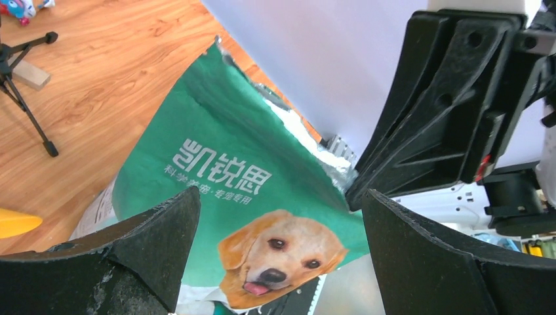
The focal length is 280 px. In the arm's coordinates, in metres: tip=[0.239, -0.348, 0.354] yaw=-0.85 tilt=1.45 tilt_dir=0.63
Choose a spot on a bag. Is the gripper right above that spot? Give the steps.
Bag: pixel (280, 232)
Spot straight below the gripper: (223, 224)
Offset right in the image ≈ 0.043 m
Offset up in the image ≈ -0.001 m
Image right, in the arm's axes = (cos(yaw), sin(yaw)) = (cos(-0.85), sin(-0.85)) = (0.660, -0.751)
Image up, in the arm's axes = (-sin(yaw), cos(yaw)) = (0.751, 0.660)
Move = offset right * image right + offset up * image up = 0.043 * (0.660, -0.751) + (-0.001) * (0.751, 0.660) = (0.028, -0.033) m
Goal = tip + move = (0.239, -0.348) + (0.028, -0.033) = (0.267, -0.381) m
Length of the move = sqrt(0.028^2 + (-0.033)^2) = 0.043 m
Lined up (within 0.02 m)? 0.043 >= 0.02, so no
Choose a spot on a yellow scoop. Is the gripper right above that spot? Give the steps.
Yellow scoop: pixel (18, 222)
Spot straight below the gripper: (223, 224)
Offset right in the image ≈ -0.134 m
Offset up in the image ≈ 0.030 m
Image right, in the arm's axes = (cos(yaw), sin(yaw)) = (cos(-0.85), sin(-0.85)) = (0.660, -0.751)
Image up, in the arm's axes = (-sin(yaw), cos(yaw)) = (0.751, 0.660)
Move = offset right * image right + offset up * image up = -0.134 * (0.660, -0.751) + 0.030 * (0.751, 0.660) = (-0.066, 0.120) m
Goal = tip + move = (0.239, -0.348) + (-0.066, 0.120) = (0.173, -0.228) m
Length of the move = sqrt((-0.066)^2 + 0.120^2) = 0.137 m
Lined up (within 0.02 m)? 0.137 >= 0.02, so no
